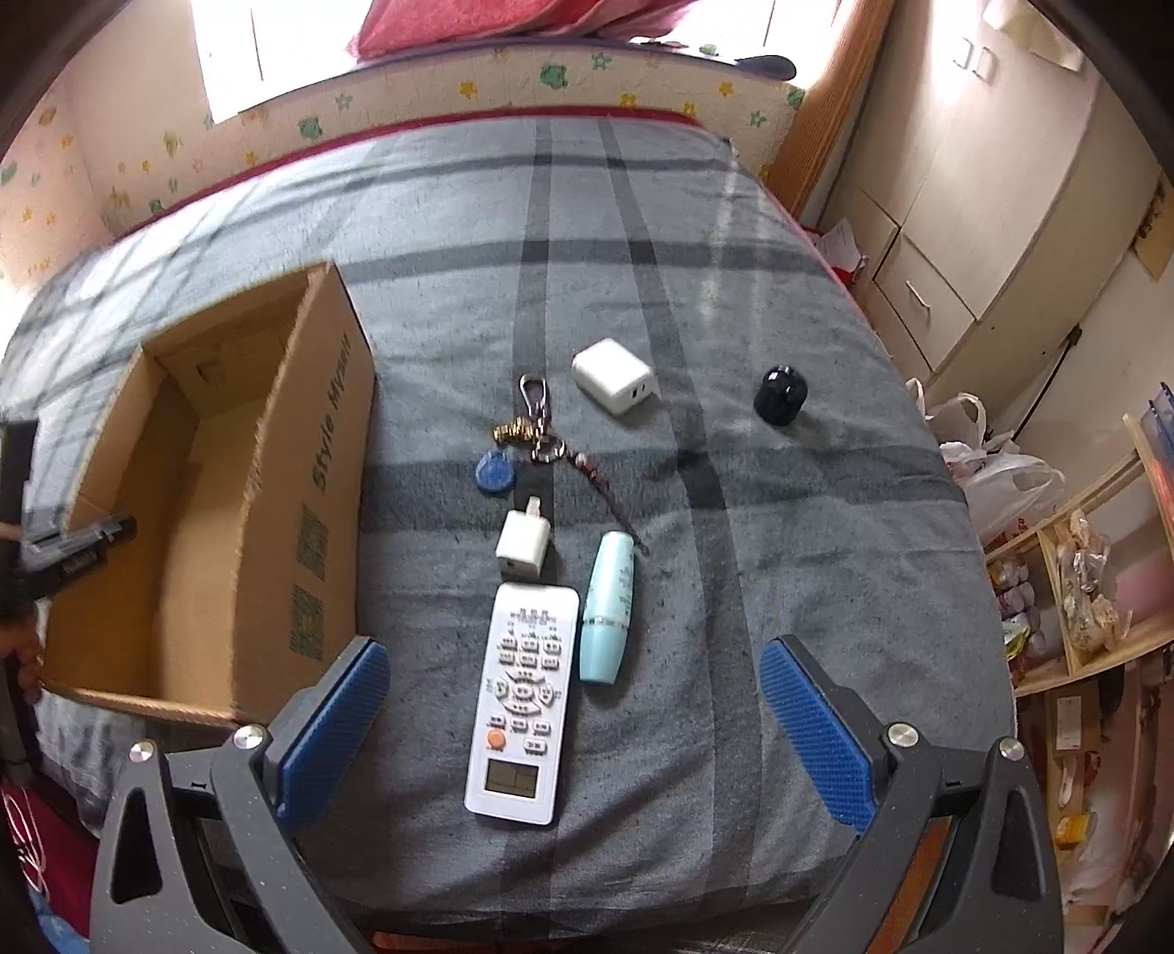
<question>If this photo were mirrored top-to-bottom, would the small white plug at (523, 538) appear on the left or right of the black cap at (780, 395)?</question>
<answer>Left</answer>
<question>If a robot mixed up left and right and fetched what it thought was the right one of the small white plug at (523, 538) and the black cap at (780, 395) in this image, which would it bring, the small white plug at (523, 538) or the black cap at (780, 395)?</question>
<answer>The small white plug</answer>
